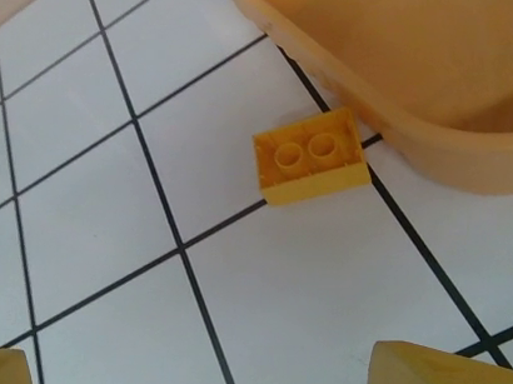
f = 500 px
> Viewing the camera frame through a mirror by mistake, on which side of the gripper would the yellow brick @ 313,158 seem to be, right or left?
left
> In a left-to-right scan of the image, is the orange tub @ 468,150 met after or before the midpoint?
after
